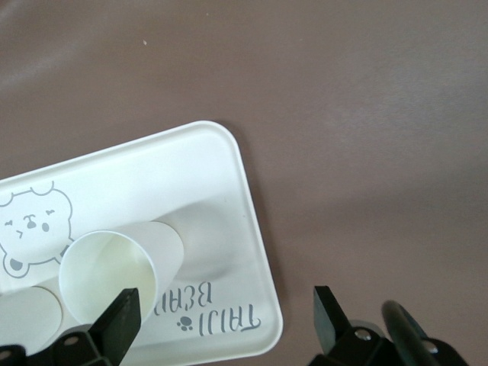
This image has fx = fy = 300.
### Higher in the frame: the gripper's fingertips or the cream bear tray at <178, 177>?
The cream bear tray at <178, 177> is higher in the frame.

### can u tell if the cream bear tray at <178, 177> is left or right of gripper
Left for the cream bear tray at <178, 177>.

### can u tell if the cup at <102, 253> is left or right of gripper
Left for the cup at <102, 253>.

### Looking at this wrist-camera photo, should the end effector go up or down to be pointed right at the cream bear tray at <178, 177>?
Nudge it up.

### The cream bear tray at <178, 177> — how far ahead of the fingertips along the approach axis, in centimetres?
About 11.5 cm along the axis.

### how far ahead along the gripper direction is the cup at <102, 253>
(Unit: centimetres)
Roughly 7.8 cm ahead of the tips.

